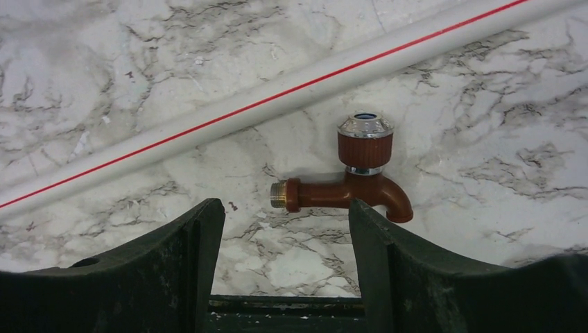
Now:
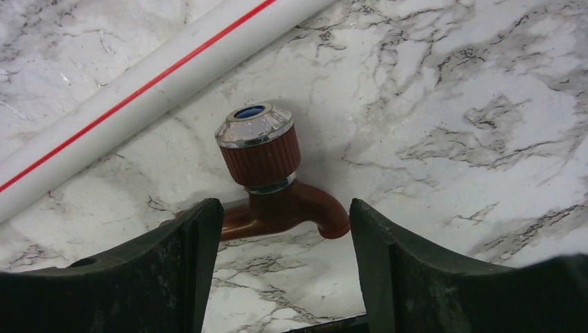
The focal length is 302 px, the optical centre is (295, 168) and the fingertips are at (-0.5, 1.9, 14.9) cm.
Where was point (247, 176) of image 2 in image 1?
[354, 159]
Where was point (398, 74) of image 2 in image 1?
[472, 112]
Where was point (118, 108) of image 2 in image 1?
[278, 96]
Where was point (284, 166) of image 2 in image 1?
[381, 158]
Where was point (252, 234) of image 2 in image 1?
[335, 206]
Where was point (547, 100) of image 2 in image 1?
[586, 154]
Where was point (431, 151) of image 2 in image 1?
[485, 175]
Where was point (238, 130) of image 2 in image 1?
[359, 125]
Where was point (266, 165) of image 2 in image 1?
[371, 154]
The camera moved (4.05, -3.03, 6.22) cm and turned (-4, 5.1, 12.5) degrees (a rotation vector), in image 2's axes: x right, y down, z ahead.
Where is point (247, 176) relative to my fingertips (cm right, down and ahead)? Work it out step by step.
Same point in image 1: (354, 159)
Lens distortion: small
Corrected for the turn = (354, 159) rotated by (4, -5.1, -12.5) degrees = (321, 129)
Shift in x = 321 - 247 = 74 px
Pixels from centre = 321 - 295 = 26 px
Depth = (focal length × move right - pixels from centre × move ahead) / shift = (302 × 4.05 - 26 × 6.22) / 74 = (1223.1 - 161.72) / 74 = 1061.38 / 74 = 14.3 cm
Right of the camera = (x - centre x) × depth / focal length = (247 - 295) × 14.3 / 302 = -2.3 cm
Down from the camera = (y - centre y) × depth / focal length = (176 - 168) × 14.3 / 302 = 0.4 cm
From the fingertips = (right, down, depth) - fingertips = (-2.3, 0.4, 14.3) - (-0.5, 1.9, 14.9) = (-1.8, -1.5, -0.6) cm
If I closed now, would that point be between the fingertips? maybe
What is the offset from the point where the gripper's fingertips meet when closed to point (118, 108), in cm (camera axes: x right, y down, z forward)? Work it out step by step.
Same point in image 1: (278, 96)
Lens distortion: small
Corrected for the turn = (278, 96) rotated by (4, -5.1, -12.5) degrees = (232, 81)
Shift in x = 232 - 118 = 114 px
Pixels from centre = 232 - 295 = -63 px
Depth = (focal length × move right - pixels from centre × move ahead) / shift = (302 × 4.05 - (-63) × 6.22) / 114 = (1223.1 - (-391.86)) / 114 = 1614.96 / 114 = 14.2 cm
Right of the camera = (x - centre x) × depth / focal length = (118 - 295) × 14.2 / 302 = -8.3 cm
Down from the camera = (y - centre y) × depth / focal length = (108 - 168) × 14.2 / 302 = -2.8 cm
From the fingertips = (right, down, depth) - fingertips = (-8.3, -2.8, 14.2) - (-0.5, 1.9, 14.9) = (-7.8, -4.7, -0.7) cm
If I closed now, would that point be between the fingertips? no
